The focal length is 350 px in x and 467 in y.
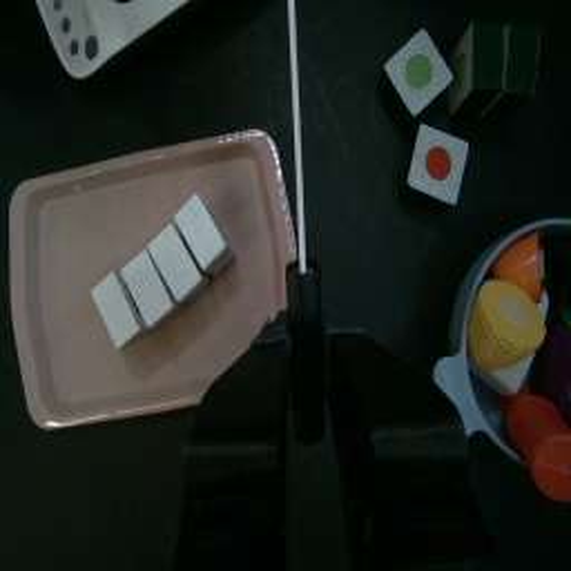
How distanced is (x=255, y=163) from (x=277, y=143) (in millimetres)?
21

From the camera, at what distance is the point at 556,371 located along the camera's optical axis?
227 millimetres

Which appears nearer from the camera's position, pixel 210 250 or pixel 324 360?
pixel 324 360

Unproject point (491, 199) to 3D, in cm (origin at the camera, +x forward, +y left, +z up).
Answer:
(26.1, -15.4, 5.3)

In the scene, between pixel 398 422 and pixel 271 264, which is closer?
pixel 398 422

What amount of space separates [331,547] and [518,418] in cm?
14.4

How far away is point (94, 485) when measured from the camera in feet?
0.866

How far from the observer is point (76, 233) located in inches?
10.56

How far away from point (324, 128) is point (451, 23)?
11.6 cm

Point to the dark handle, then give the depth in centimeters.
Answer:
(297, 313), 11.6 centimeters

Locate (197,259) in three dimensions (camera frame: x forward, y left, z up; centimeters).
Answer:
(23.5, 5.9, 1.7)

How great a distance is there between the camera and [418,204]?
0.859 feet

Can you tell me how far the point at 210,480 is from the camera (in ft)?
0.234

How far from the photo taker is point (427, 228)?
0.858 ft

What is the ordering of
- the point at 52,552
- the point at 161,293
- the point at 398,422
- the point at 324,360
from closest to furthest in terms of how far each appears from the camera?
the point at 398,422 → the point at 324,360 → the point at 161,293 → the point at 52,552

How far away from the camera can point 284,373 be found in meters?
0.096

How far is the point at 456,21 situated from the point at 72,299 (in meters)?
0.336

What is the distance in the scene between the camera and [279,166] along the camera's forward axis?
0.259 metres
